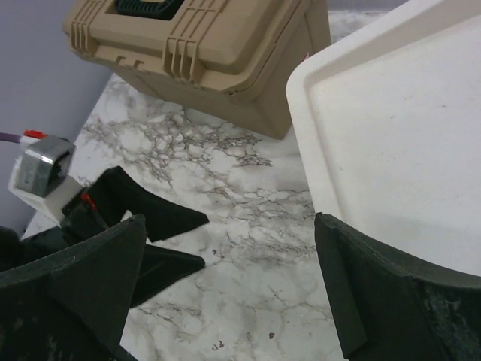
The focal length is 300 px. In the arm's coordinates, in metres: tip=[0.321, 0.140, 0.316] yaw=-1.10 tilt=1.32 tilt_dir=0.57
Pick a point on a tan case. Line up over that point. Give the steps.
Tan case: pixel (222, 59)
Where the gripper would land: (327, 280)
Error right in the picture: about -0.052 m
Error up in the picture: about 0.220 m
Picture right, in the arm's axes = (cos(yaw), sin(yaw)) = (cos(-1.10), sin(-1.10)) = (0.454, -0.891)
Picture up, in the arm's axes = (-sin(yaw), cos(yaw)) = (0.891, 0.454)
Move = error right * picture right + error up * picture up = -0.052 * (0.454, -0.891) + 0.220 * (0.891, 0.454) = (0.172, 0.146) m
New position = tip + move = (0.321, 0.140) + (0.172, 0.146) = (0.493, 0.286) m
Length of the move = sqrt(0.172^2 + 0.146^2) = 0.226 m
Lined up to begin with (within 0.02 m)? 0.226 >= 0.02, so no
